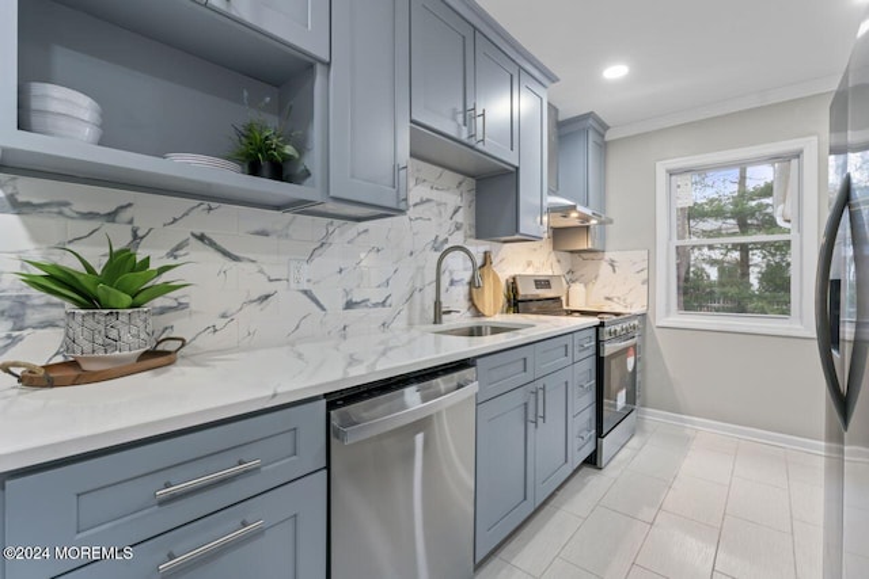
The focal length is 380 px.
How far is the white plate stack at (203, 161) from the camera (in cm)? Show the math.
Opposite edges: (164, 154), (242, 167)
Real span: about 22.5 cm
Span in the image = sqrt((242 - 164)^2 + (167 - 154)^2) = 79 px
Depth = focal length * real span / span in the image = 380 * 22.5 / 79 = 108.2 cm
